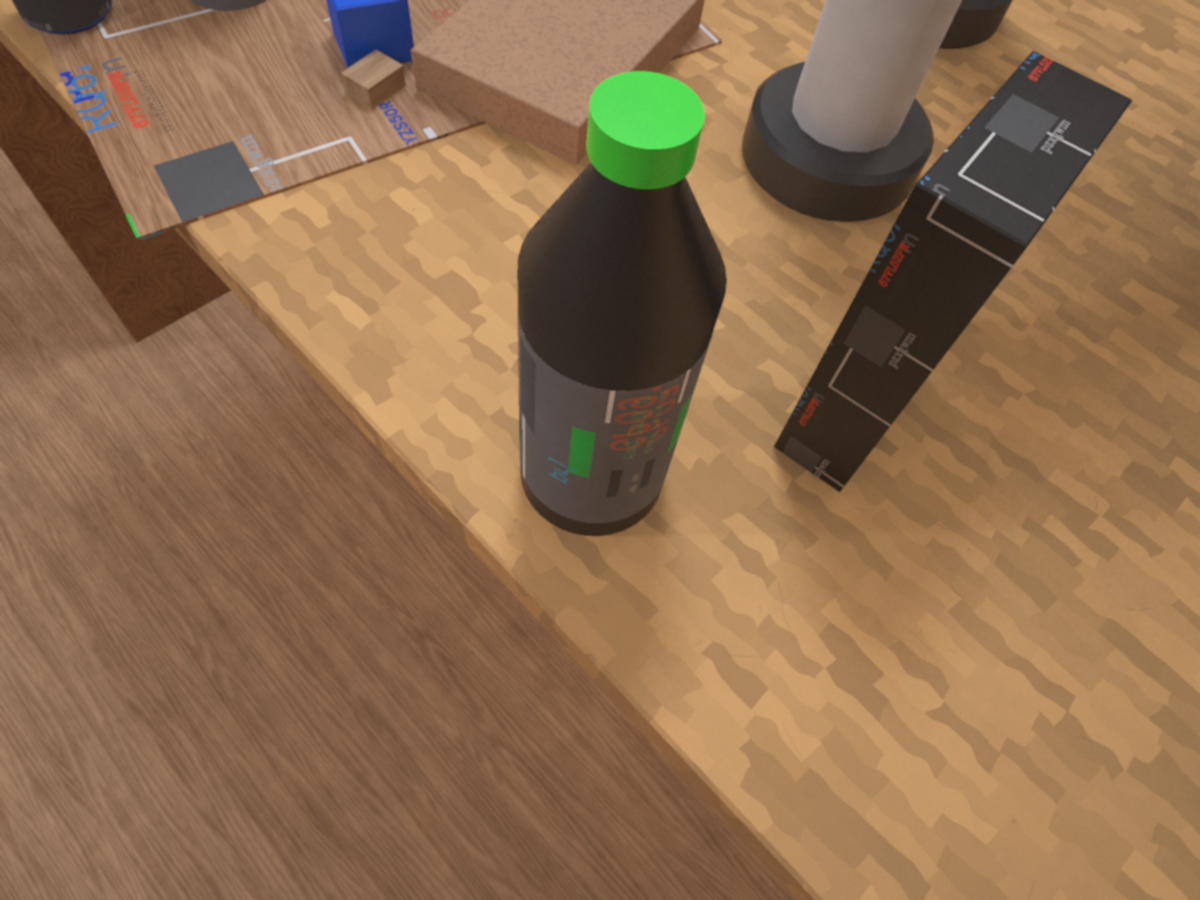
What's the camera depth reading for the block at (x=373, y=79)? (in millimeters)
482 mm
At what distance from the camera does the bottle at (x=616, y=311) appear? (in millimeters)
239 mm
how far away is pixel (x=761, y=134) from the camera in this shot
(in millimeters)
463 mm
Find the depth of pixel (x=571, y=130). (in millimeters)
460 mm
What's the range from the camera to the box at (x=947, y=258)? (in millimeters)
263 mm
